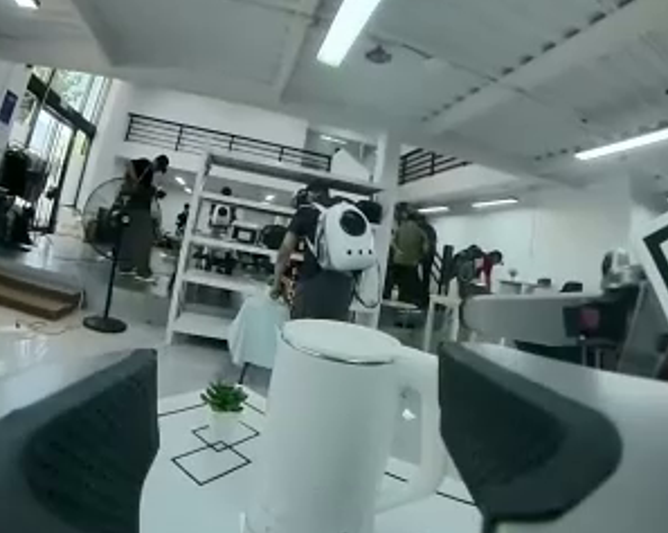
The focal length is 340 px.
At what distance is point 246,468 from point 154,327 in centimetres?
327.2

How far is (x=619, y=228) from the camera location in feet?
14.282

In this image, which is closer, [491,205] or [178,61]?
[178,61]

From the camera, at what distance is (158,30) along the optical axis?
2.429 meters

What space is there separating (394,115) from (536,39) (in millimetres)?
2030

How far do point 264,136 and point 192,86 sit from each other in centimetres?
189.0

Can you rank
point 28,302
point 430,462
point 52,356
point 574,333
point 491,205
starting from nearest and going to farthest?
point 574,333, point 430,462, point 52,356, point 28,302, point 491,205

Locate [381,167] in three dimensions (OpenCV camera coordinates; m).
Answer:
(0.573, -1.159, 3.881)

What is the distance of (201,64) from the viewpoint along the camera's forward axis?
3027 mm

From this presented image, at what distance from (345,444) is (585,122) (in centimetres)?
427.5

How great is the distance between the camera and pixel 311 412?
32.6cm

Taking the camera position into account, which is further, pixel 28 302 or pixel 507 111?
pixel 507 111

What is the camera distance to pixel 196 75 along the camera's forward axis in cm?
314.8

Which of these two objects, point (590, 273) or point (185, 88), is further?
point (590, 273)

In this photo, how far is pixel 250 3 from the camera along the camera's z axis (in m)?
1.977

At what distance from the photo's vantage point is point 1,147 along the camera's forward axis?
3.230m

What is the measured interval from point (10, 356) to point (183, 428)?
2226 mm

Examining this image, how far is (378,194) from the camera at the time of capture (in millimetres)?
3799

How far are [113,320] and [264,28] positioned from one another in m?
3.086

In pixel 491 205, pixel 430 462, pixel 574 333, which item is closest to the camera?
pixel 574 333

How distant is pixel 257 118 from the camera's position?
4.936 m

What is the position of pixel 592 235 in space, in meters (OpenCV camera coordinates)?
(4.126, -0.332, 4.770)

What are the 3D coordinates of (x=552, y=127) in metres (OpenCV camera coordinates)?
(2.607, -1.521, 3.413)
